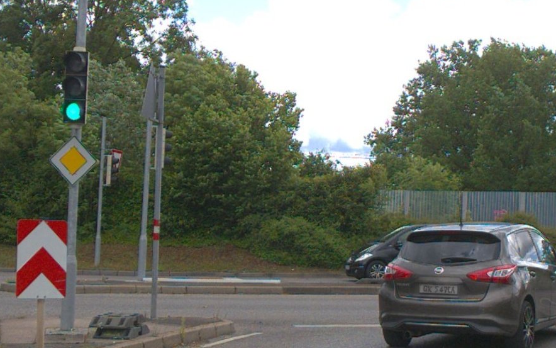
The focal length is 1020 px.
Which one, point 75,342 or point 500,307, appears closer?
point 75,342

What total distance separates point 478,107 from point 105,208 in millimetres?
34753

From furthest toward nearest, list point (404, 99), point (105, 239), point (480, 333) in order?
point (404, 99) → point (105, 239) → point (480, 333)

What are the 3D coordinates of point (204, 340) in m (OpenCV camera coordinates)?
(-0.91, 1.97, 12.53)

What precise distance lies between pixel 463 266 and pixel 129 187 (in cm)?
2277

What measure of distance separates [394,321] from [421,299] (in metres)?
0.40

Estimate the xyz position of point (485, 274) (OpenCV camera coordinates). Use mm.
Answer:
(2337, 1073, 11405)

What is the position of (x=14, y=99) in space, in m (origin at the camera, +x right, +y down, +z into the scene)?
(-8.41, -2.27, 32.56)

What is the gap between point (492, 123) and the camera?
54587 mm

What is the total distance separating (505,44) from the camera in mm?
72884

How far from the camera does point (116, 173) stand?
30866mm

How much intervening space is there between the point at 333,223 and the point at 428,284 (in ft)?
68.3

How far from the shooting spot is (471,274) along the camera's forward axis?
1140cm

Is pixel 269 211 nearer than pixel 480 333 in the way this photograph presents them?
No

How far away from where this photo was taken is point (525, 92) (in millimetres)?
54135

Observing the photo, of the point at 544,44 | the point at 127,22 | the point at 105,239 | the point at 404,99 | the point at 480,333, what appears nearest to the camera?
the point at 480,333

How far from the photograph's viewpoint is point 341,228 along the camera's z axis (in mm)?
32476

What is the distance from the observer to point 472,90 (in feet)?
191

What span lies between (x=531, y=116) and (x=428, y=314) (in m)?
44.6

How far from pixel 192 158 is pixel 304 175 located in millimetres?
4624

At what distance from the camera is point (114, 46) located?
42.3 m

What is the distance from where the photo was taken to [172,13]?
4282 centimetres

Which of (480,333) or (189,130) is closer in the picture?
(480,333)
